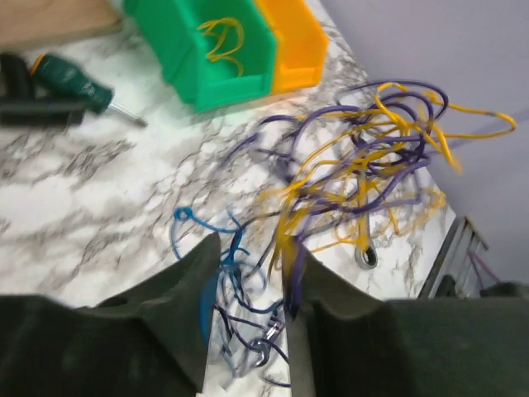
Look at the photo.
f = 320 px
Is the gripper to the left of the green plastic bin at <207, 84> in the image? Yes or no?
No.
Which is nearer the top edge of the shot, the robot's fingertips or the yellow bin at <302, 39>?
The yellow bin at <302, 39> is closer to the top edge than the robot's fingertips.
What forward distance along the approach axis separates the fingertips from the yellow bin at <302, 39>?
Around 41.2 centimetres to go.
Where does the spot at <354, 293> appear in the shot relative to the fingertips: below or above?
In the shot, the spot at <354, 293> is below the fingertips.
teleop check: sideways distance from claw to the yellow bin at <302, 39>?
Around 5.9 centimetres right.
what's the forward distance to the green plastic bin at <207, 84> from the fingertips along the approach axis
Roughly 22.4 centimetres ahead of the tips.
